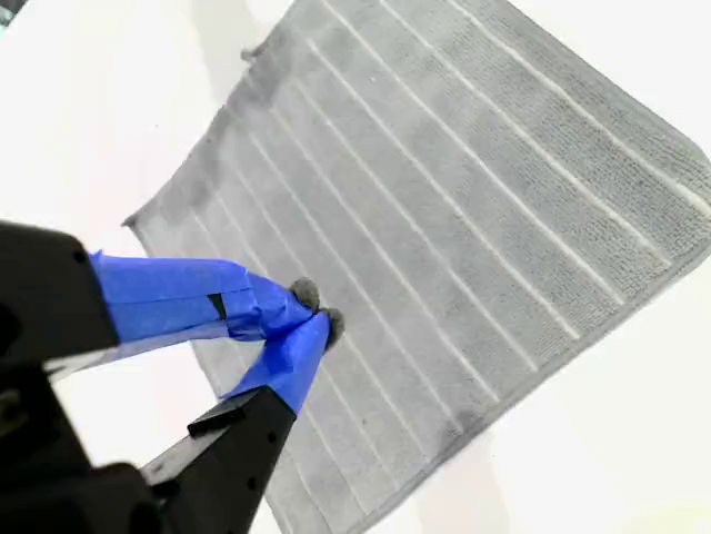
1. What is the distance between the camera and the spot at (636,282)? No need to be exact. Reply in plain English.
The distance from the camera to the spot at (636,282) is 212 millimetres.
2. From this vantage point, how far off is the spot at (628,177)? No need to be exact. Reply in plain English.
By my estimate, the spot at (628,177) is 216 millimetres from the camera.
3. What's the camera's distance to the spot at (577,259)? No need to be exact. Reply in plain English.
The photo places the spot at (577,259) at a depth of 224 millimetres.
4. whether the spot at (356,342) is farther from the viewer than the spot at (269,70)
no
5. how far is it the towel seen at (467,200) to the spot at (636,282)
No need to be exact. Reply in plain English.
The direct distance between the towel seen at (467,200) and the spot at (636,282) works out to 83 millimetres.
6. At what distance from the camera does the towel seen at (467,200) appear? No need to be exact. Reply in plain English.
Looking through the camera, the towel seen at (467,200) is about 250 millimetres away.
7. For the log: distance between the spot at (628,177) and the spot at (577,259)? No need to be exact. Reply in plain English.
distance from the spot at (628,177) to the spot at (577,259) is roughly 40 millimetres
